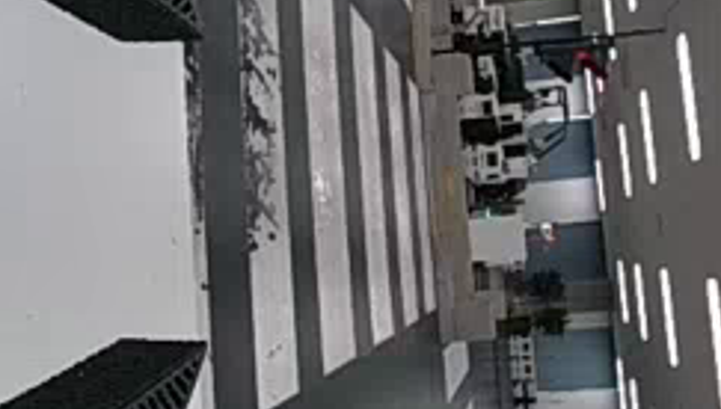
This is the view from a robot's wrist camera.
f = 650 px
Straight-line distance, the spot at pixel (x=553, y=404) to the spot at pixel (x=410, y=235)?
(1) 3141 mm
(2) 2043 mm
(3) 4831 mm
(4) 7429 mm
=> 4
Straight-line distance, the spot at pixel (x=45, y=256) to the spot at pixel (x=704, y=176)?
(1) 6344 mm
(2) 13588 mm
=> 1
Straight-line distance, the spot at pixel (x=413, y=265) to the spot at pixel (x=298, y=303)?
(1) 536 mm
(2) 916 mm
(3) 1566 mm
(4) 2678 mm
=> 4
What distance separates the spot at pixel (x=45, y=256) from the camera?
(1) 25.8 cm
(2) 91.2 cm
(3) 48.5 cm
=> 3
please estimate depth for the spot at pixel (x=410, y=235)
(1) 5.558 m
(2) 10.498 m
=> 1
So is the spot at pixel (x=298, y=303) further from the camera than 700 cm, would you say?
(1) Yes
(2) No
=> 2
